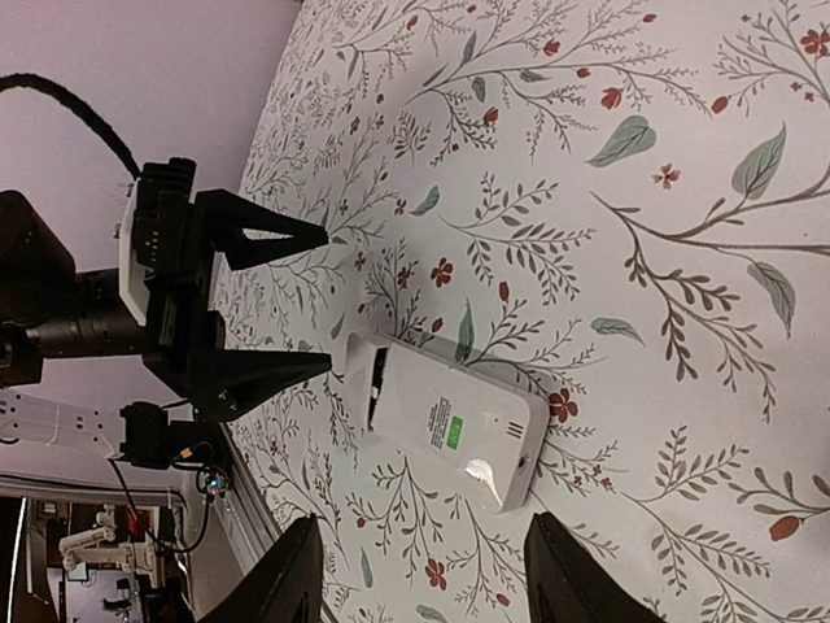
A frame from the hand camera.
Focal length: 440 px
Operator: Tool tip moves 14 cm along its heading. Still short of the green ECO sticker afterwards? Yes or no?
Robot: no
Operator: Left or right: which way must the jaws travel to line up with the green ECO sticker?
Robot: right
